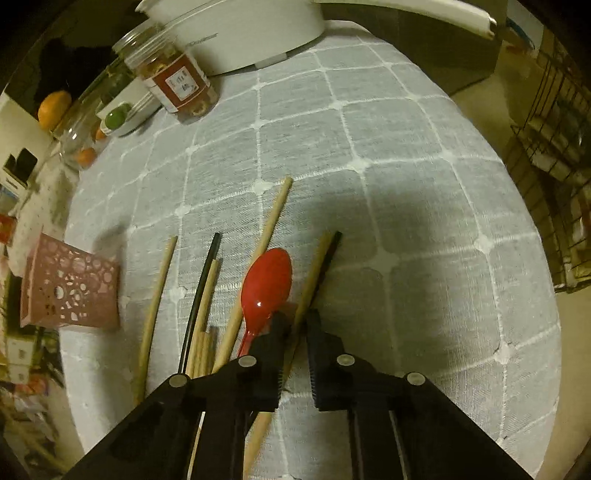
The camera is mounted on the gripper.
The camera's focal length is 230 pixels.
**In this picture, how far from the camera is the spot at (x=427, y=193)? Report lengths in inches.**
4.9in

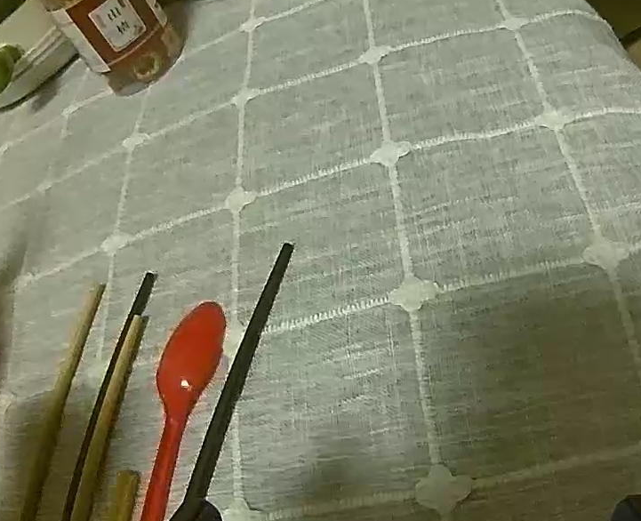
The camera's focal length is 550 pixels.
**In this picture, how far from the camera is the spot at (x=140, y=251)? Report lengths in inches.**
10.2in

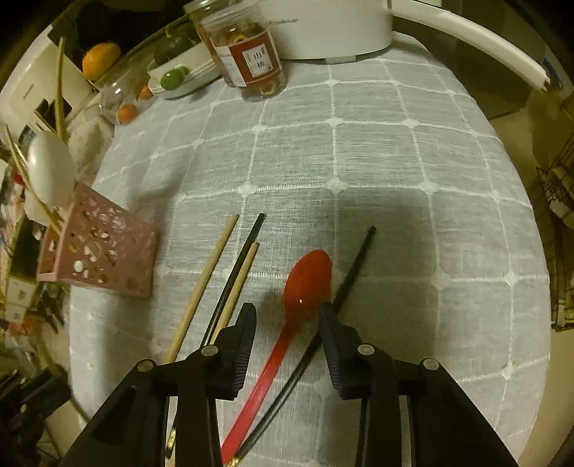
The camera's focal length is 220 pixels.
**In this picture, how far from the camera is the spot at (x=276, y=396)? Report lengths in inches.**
4.9in

